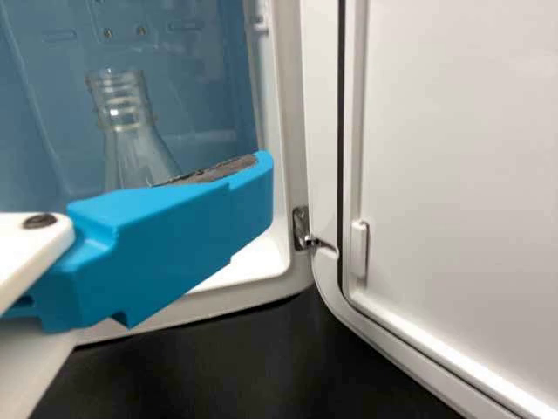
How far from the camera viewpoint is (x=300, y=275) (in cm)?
27.5

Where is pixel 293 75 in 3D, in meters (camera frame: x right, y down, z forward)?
(0.010, -0.076, 0.214)

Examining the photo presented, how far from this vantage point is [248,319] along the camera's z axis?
0.888 feet

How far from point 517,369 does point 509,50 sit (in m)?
0.131

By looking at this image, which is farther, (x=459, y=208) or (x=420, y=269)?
(x=420, y=269)

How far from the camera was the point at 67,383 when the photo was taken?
0.239 m

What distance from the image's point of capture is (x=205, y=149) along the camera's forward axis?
1.429 ft

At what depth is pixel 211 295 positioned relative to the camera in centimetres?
26.9

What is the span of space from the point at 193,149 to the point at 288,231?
0.217 meters

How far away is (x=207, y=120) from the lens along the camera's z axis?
42.3cm

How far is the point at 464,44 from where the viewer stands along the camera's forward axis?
14.0cm

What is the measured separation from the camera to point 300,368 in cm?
23.0

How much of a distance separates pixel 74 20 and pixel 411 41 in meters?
0.342

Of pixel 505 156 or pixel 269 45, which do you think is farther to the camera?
pixel 269 45

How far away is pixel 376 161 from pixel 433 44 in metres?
0.059

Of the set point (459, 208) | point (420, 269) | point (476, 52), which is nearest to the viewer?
point (476, 52)

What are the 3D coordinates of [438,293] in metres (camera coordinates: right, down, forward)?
(0.079, 0.041, 0.186)

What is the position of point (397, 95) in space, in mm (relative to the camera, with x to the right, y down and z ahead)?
(53, -51, 169)

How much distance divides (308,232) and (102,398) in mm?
159

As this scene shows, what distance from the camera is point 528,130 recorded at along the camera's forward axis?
13.3cm

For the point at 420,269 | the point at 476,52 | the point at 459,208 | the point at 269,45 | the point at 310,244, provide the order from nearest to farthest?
the point at 476,52
the point at 459,208
the point at 420,269
the point at 269,45
the point at 310,244

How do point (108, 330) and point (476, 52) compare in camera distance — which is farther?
point (108, 330)

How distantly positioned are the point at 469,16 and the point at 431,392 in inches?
7.18
